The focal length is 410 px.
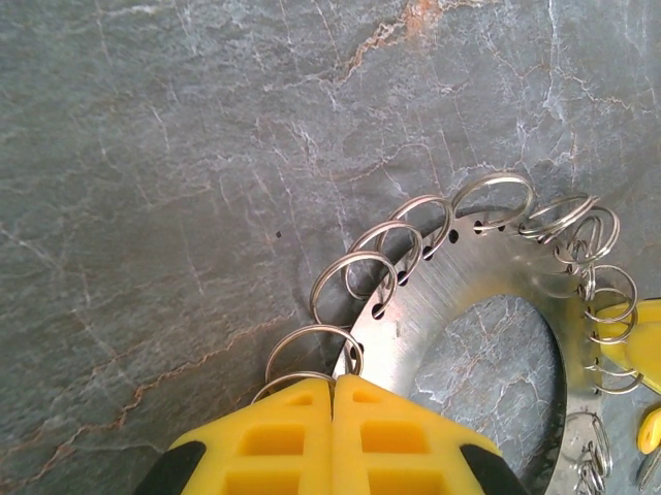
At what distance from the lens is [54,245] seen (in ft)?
0.23

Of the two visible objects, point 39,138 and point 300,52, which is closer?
point 39,138

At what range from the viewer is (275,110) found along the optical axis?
0.09 meters

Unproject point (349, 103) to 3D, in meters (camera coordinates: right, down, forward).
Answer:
(0.006, -0.035, 0.099)

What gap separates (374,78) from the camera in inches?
4.01

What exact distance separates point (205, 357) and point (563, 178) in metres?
0.14

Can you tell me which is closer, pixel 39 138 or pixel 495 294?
pixel 39 138

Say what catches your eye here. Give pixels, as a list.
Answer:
- keyring [465, 299]

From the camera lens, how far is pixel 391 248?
0.11m

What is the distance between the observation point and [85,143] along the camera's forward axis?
0.07m

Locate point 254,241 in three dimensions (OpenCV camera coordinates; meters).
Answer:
(-0.016, -0.001, 0.089)

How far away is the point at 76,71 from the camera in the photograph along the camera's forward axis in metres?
0.07

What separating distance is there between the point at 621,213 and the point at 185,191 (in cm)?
18.6

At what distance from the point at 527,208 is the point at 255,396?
4.16 inches

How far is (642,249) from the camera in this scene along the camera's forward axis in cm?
19.2

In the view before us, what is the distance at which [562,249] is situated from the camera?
0.15m
